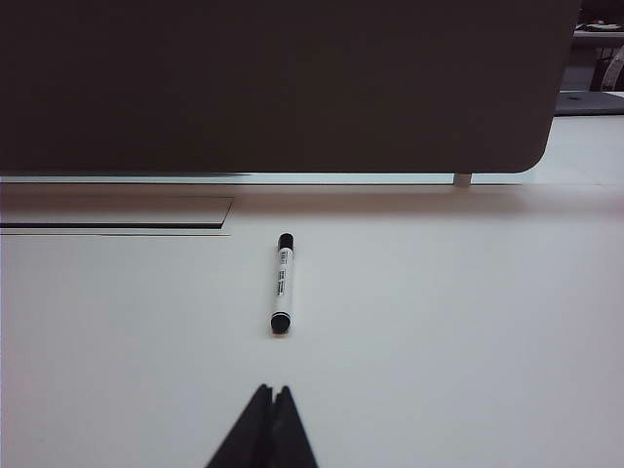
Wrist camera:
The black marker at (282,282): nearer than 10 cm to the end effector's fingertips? no
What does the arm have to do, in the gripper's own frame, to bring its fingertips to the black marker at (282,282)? 2.8 cm to the left, 16.2 cm down, 25.0 cm forward
